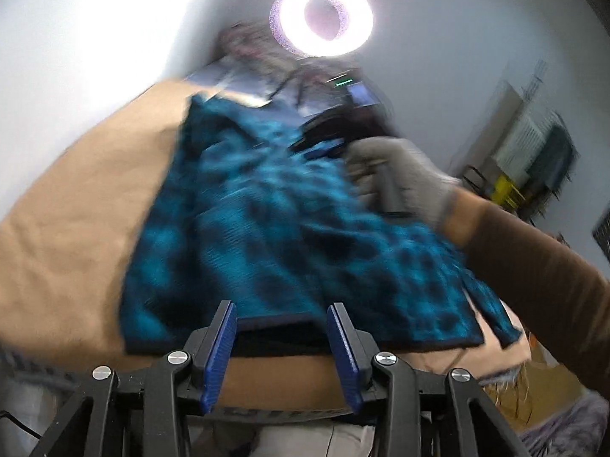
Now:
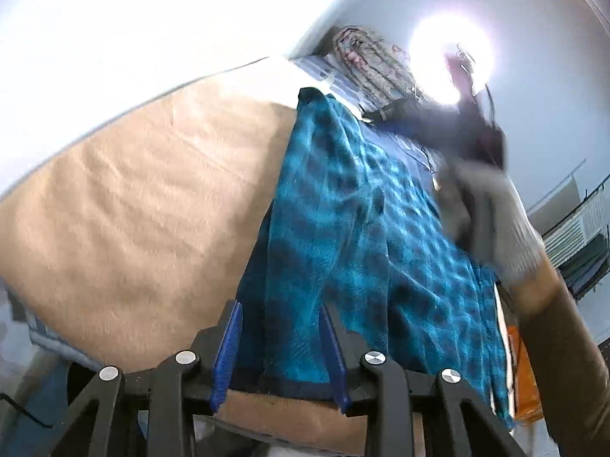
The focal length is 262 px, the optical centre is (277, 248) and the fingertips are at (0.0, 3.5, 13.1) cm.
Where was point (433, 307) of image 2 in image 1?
[355, 245]
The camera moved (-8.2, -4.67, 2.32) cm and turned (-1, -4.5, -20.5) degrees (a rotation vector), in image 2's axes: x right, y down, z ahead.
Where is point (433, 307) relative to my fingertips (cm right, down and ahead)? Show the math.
Match in image 1: (355, 245)
Lens distortion: too large to triangulate
Depth ≈ 28.2 cm
Right of the camera ≈ 19.7 cm
Down from the camera ≈ 7.6 cm
Offset = (right, down, depth) − fingertips = (19.7, 7.6, 28.2) − (0.0, 3.5, 13.1) = (19.7, 4.1, 15.1) cm
Between the fingers? no
